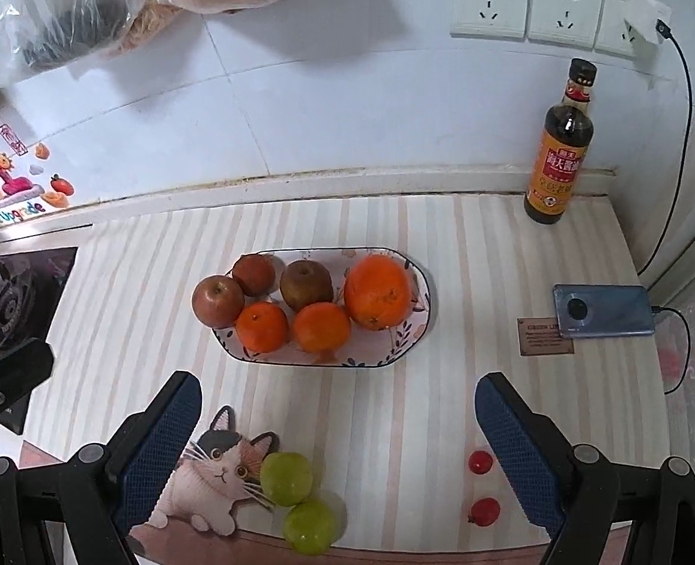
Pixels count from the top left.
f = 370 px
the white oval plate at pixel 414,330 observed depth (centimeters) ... 42.2
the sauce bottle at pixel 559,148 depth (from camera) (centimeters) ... 37.2
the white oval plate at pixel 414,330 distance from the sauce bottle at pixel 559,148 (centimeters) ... 28.3
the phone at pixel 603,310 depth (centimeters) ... 40.4
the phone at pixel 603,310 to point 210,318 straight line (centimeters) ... 50.1
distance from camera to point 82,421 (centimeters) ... 43.7
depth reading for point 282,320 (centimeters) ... 42.9
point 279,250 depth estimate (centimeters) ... 50.0
